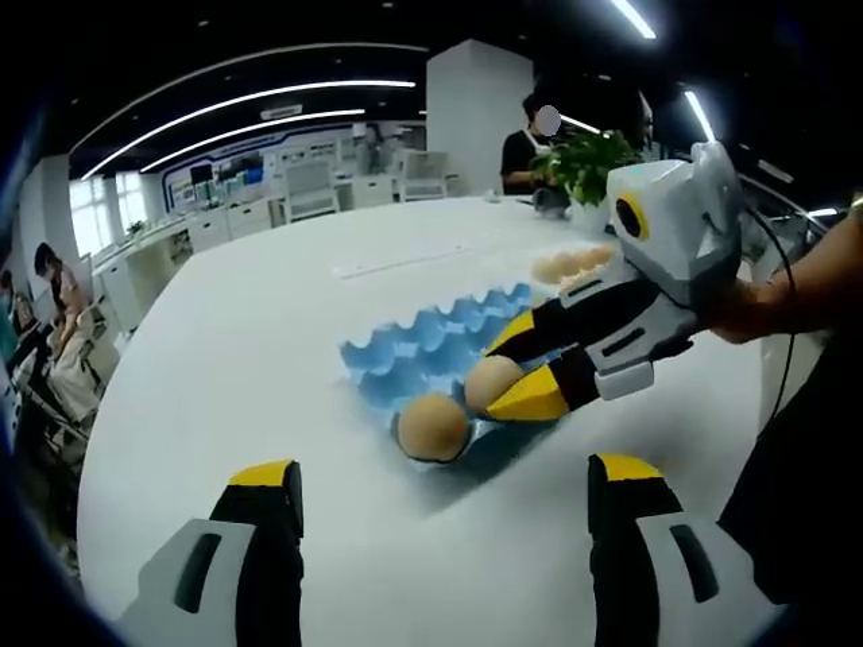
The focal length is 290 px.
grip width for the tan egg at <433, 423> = 1.6 inches.
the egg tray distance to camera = 9.2 inches.
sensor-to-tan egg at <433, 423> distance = 6.0 inches.
